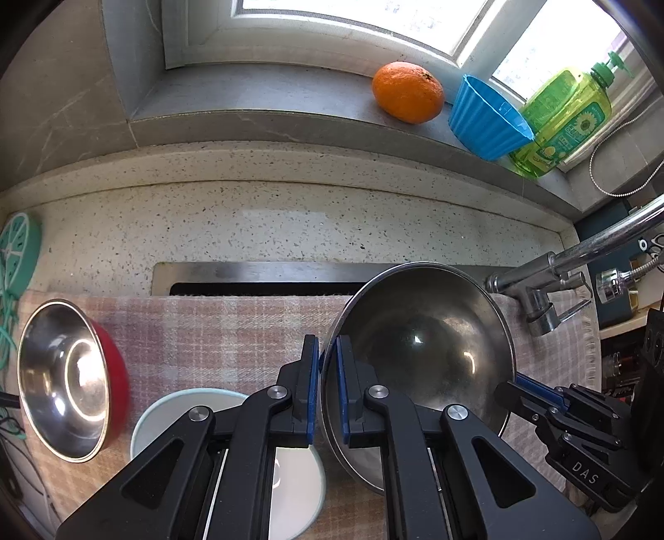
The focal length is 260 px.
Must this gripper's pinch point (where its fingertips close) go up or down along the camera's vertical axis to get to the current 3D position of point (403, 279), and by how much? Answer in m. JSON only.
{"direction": "up", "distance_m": 0.032}

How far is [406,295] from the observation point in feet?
0.534

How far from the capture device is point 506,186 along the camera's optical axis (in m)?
0.297

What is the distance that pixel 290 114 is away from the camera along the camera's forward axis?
196mm

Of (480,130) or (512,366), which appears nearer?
(512,366)

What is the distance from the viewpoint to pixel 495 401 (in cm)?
13.8

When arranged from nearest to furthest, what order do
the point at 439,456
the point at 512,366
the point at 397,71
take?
the point at 439,456 → the point at 512,366 → the point at 397,71

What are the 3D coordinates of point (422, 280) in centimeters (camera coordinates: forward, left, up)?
(16.0, -6.2, -0.3)

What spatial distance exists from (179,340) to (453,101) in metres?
0.433

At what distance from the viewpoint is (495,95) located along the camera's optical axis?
0.223m

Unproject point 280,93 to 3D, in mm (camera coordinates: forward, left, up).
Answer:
(200, 47, 177)

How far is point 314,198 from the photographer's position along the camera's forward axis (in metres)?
0.270

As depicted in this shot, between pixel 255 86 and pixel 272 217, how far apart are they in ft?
0.468

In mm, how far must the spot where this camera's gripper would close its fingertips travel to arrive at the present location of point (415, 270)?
71

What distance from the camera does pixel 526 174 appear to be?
284 mm

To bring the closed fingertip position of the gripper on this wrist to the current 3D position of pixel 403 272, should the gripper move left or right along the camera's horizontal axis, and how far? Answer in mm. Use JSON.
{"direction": "right", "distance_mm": 46}

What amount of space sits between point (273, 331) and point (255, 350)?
0.066 ft

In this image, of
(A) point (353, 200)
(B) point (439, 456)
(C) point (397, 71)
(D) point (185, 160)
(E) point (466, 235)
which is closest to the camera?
(B) point (439, 456)

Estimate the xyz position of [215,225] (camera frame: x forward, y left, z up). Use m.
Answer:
(0.233, 0.113, 0.050)

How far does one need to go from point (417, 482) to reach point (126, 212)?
0.319m

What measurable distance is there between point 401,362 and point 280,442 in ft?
0.384

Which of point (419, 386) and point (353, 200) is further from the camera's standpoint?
point (353, 200)

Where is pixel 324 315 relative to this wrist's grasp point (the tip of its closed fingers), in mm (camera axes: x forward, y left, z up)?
(66, 3, 4)

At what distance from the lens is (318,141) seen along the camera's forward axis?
0.748 ft

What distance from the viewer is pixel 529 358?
238mm

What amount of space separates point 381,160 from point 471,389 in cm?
23.5

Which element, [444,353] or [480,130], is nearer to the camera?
[444,353]
